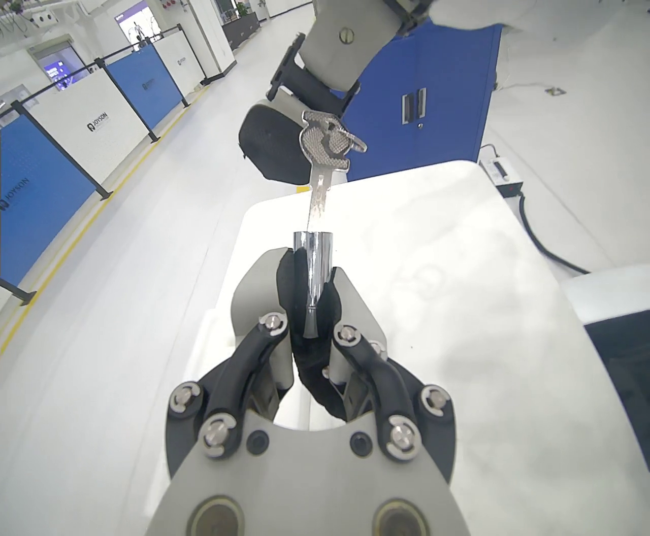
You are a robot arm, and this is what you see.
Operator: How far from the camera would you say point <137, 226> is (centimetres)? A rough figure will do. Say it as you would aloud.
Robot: Two hundred nine centimetres.
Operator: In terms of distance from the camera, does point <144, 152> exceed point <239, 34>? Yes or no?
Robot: No.
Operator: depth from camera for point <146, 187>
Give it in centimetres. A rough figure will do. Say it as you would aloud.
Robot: Two hundred fifty-seven centimetres.
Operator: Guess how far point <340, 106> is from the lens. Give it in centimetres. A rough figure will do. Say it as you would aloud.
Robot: Sixteen centimetres.
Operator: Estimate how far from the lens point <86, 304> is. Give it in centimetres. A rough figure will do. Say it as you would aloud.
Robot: One hundred sixty-six centimetres.
